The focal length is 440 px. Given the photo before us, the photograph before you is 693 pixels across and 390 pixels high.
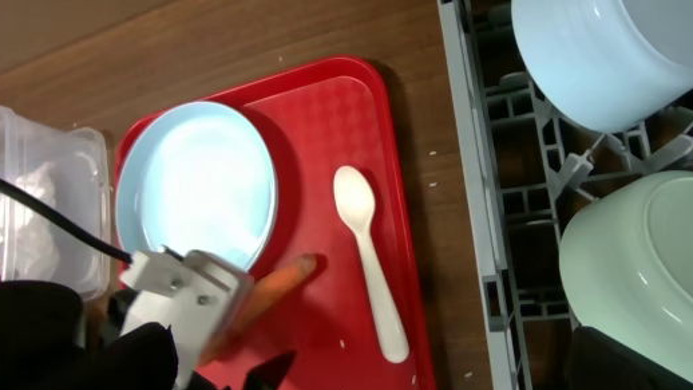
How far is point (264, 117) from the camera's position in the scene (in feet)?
1.350

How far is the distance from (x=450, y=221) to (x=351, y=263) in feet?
0.291

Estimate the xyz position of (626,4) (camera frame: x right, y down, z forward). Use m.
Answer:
(0.134, -0.091, 0.197)

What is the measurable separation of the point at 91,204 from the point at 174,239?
0.125 metres

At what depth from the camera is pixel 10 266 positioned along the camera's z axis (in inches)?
16.64

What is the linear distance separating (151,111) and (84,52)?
139mm

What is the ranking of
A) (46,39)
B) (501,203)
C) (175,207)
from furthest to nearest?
(46,39) → (175,207) → (501,203)

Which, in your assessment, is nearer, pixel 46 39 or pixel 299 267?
pixel 299 267

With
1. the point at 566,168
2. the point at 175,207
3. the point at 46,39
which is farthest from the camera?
the point at 46,39

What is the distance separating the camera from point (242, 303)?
269mm

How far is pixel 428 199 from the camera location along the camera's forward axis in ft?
1.130

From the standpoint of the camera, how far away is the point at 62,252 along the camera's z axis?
1.557 ft

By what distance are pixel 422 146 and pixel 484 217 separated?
0.426 feet

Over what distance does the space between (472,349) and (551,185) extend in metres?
0.133

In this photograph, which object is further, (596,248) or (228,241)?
(228,241)

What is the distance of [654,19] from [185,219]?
39.9 cm

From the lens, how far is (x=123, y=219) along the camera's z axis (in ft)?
1.447

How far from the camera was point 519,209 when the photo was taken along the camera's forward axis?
307 mm

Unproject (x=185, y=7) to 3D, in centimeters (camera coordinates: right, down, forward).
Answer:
(-17.2, -20.1, 46.8)

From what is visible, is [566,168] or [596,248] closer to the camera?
[596,248]

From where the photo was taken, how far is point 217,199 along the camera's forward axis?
0.418 m

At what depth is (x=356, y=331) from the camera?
13.97 inches

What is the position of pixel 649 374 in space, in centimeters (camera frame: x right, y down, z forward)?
(4.9, 2.9, 6.7)
